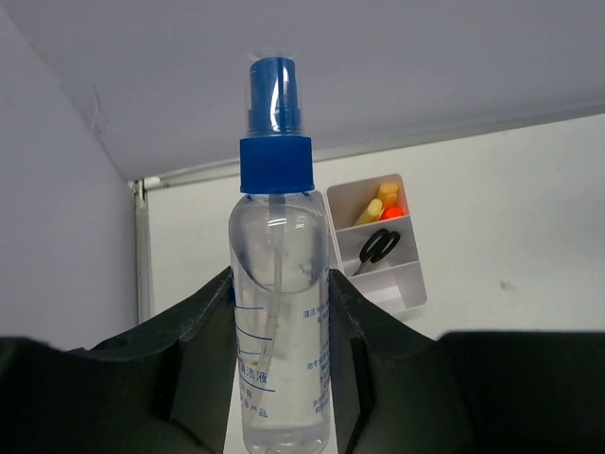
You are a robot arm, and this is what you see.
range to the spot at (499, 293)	51 cm
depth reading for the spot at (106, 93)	43 cm
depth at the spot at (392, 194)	44 cm
